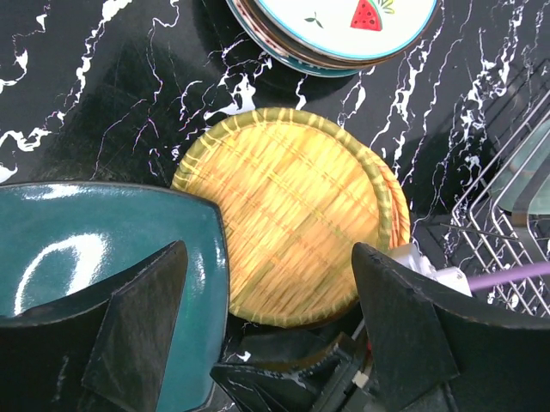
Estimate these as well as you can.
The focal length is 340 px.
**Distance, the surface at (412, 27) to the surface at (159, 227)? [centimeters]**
27.8cm

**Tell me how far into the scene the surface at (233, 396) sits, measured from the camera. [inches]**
9.8in

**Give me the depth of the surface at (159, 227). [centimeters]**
24.4cm

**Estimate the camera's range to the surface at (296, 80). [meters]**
0.328m

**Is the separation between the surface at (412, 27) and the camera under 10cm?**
no

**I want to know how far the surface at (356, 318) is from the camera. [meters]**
0.264m

